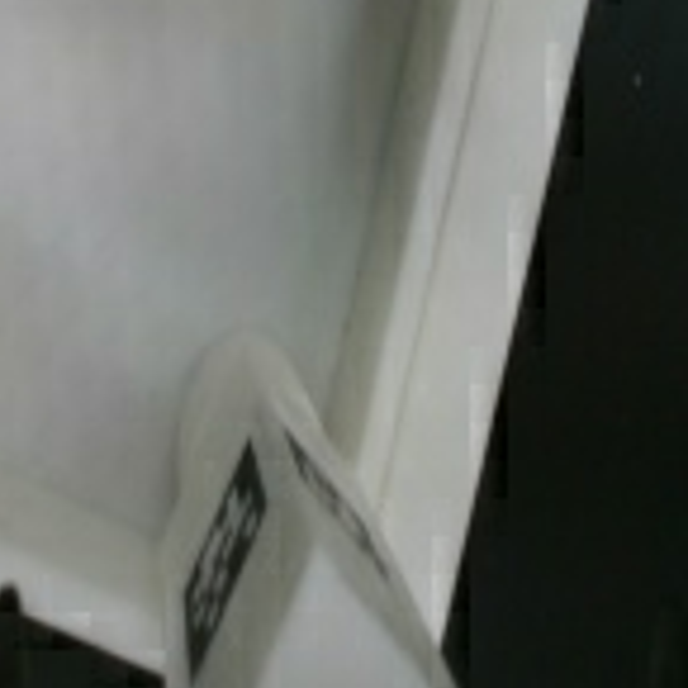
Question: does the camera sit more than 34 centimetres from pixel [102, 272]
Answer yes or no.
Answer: no

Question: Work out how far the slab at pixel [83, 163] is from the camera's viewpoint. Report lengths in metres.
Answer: The camera is 0.166 metres from the slab at pixel [83, 163].

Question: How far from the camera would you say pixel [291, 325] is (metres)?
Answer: 0.184 metres from the camera.

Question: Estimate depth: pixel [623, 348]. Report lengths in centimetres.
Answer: 21.1 centimetres, roughly.

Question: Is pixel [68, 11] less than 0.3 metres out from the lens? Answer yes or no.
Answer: yes

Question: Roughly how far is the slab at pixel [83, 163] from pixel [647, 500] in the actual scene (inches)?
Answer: Looks like 6.3 inches.

